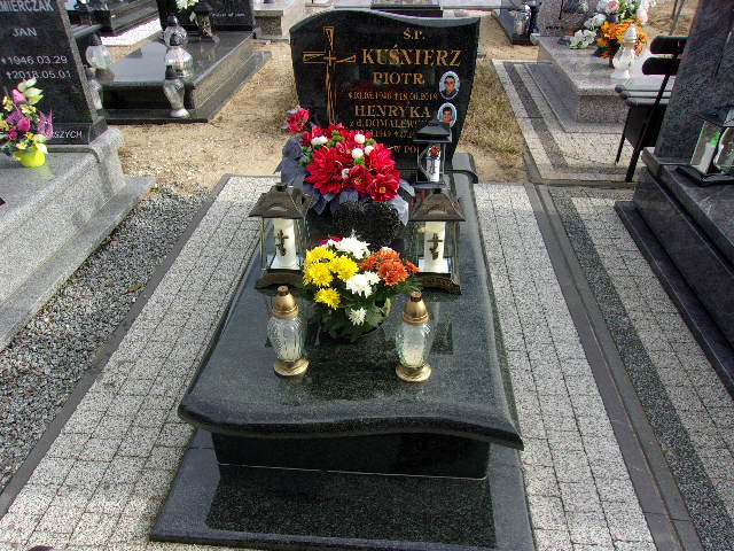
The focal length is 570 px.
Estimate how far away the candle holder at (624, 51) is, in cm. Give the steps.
Edges: (634, 24), (616, 82)
Physical size ~ 44.2 cm
Size in the image = sqrt((634 - 616)**2 + (82 - 24)**2) = 61 px
Depth = focal length * physical size / size in the image = 570 * 44.2 / 61 = 413.0 cm
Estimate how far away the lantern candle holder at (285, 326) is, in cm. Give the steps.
Edges: (279, 286), (292, 377)
Physical size ~ 25.0 cm
Size in the image = sqrt((292 - 279)**2 + (377 - 286)**2) = 92 px
Depth = focal length * physical size / size in the image = 570 * 25.0 / 92 = 154.9 cm
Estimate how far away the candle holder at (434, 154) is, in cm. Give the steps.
Edges: (432, 120), (432, 188)
Physical size ~ 30.2 cm
Size in the image = 188 - 120 = 68 px
Depth = focal length * physical size / size in the image = 570 * 30.2 / 68 = 253.1 cm
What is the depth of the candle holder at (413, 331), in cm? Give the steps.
Edges: (413, 292), (413, 383)
Physical size ~ 23.8 cm
Size in the image = 383 - 292 = 91 px
Depth = focal length * physical size / size in the image = 570 * 23.8 / 91 = 149.1 cm
